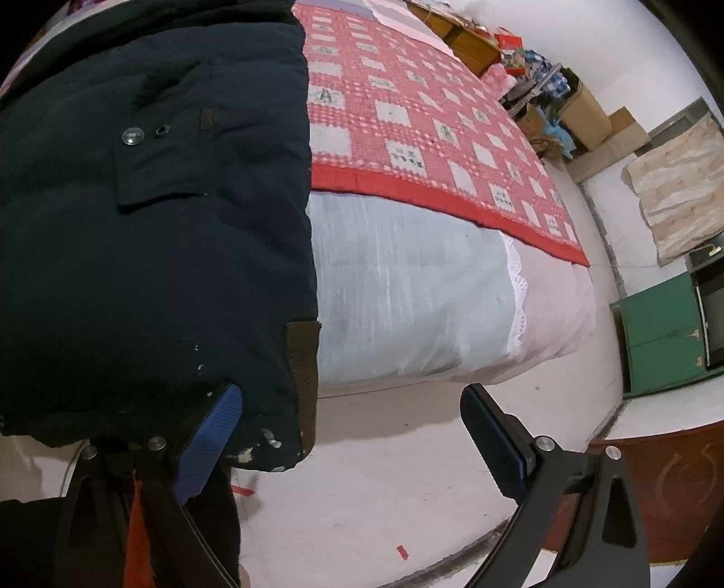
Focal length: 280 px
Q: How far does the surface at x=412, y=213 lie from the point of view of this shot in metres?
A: Around 0.229 m.
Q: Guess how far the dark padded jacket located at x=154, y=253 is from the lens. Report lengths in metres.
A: I'd estimate 0.116 m.
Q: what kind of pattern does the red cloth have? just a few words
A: checks with pale squares
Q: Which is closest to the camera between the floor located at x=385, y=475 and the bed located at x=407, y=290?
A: Closer: the bed
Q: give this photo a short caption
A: gripper by a jacket on a bed
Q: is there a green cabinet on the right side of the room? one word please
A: yes
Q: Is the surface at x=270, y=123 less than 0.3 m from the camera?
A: Yes.
